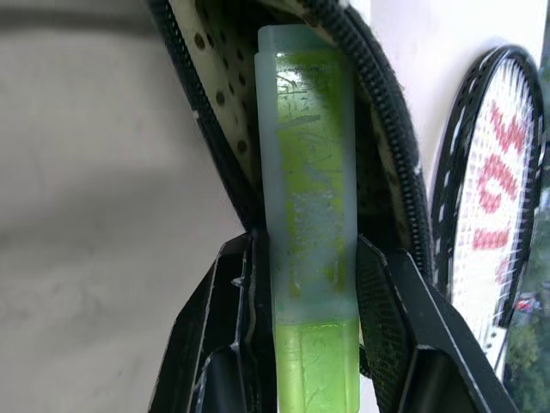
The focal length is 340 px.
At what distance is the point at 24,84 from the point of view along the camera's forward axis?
94 mm

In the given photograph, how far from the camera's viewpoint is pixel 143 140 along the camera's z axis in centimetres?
11.6

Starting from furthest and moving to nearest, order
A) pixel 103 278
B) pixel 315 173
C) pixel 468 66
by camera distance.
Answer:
pixel 468 66 → pixel 103 278 → pixel 315 173

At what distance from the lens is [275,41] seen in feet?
0.258

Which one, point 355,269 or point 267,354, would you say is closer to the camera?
point 267,354

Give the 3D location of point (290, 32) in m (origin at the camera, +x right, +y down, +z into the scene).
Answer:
(0.005, -0.040, 0.078)

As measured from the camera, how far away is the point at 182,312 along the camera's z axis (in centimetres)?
6.5

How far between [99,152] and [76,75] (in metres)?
0.024

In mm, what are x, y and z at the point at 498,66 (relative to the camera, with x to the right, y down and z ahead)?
(194, -119, 284)

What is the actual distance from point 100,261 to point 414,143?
104 mm

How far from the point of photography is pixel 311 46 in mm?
78

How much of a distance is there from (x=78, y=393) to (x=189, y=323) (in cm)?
8.4

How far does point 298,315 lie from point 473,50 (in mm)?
308

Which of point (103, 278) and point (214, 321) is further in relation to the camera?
point (103, 278)

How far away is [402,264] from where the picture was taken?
0.073 metres

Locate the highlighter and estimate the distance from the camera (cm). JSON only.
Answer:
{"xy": [308, 207], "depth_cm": 8.6}

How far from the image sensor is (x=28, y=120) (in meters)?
0.096

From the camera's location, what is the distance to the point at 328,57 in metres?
0.078
